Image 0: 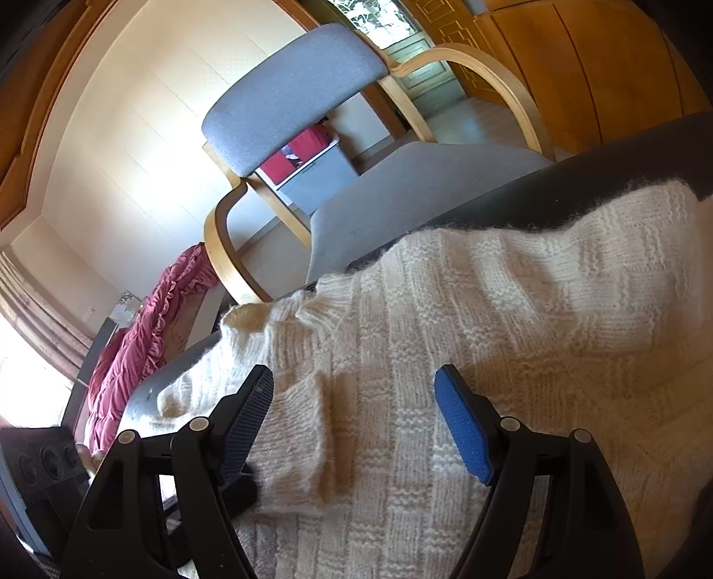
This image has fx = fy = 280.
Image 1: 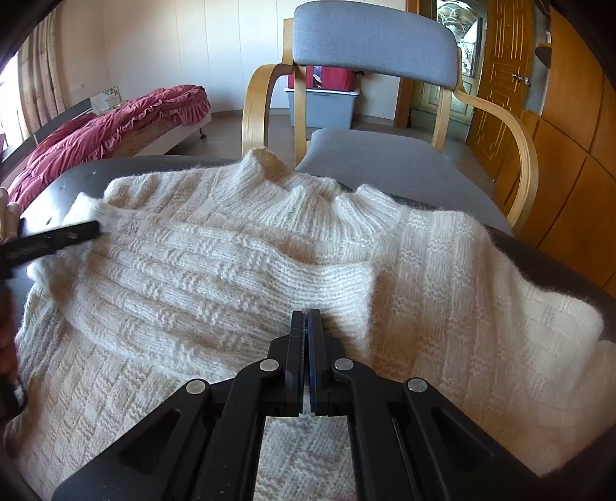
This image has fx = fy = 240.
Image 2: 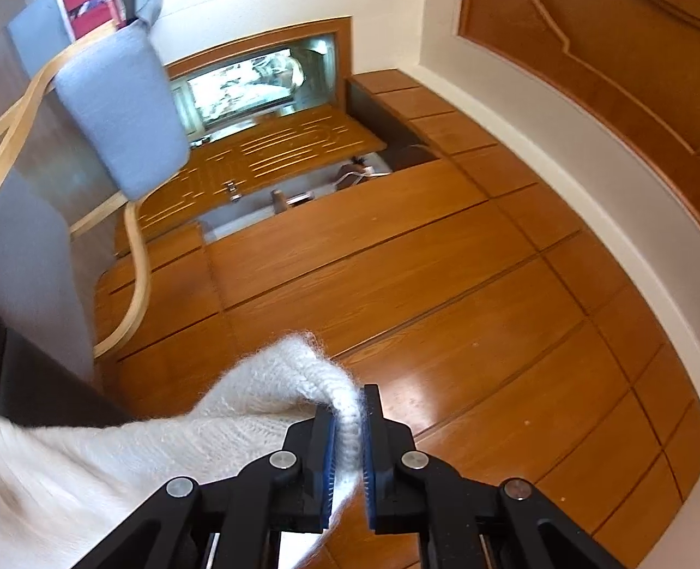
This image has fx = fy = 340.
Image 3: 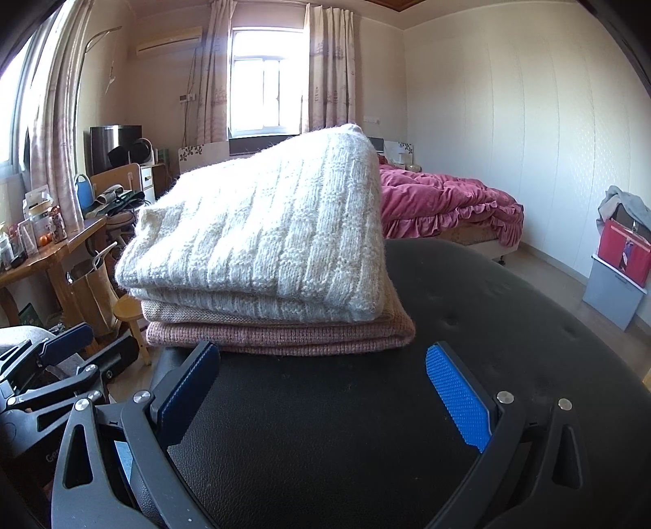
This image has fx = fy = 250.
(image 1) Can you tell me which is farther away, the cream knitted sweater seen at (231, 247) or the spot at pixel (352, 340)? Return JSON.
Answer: {"estimate": "cream knitted sweater seen at (231, 247)"}
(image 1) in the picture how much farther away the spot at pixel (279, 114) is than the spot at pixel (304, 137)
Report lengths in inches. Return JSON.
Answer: {"estimate_in": 56.4}
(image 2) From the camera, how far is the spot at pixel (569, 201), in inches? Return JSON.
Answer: {"estimate_in": 62.3}
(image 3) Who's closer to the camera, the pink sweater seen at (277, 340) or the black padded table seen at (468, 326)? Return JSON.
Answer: {"estimate": "pink sweater"}
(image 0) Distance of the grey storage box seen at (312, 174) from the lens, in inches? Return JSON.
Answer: {"estimate_in": 70.5}
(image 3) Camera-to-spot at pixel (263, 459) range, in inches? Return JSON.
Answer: {"estimate_in": 5.6}
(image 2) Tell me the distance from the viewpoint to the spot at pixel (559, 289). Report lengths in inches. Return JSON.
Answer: {"estimate_in": 49.5}
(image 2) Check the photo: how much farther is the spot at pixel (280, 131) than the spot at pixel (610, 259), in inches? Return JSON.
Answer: {"estimate_in": 40.9}
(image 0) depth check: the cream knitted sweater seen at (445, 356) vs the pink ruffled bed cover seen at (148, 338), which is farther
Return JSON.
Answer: {"estimate": "pink ruffled bed cover"}
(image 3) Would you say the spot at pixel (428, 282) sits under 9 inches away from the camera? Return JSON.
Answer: {"estimate": false}
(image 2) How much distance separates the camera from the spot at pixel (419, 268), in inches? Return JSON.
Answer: {"estimate_in": 52.6}
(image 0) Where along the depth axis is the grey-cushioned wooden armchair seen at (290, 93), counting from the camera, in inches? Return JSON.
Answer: {"estimate_in": 19.3}
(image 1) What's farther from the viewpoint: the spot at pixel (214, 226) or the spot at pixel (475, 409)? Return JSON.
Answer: {"estimate": "spot at pixel (214, 226)"}
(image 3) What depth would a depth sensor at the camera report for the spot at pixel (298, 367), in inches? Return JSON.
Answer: {"estimate_in": 9.1}
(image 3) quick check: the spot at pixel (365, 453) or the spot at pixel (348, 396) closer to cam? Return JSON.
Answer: {"estimate": "spot at pixel (365, 453)"}
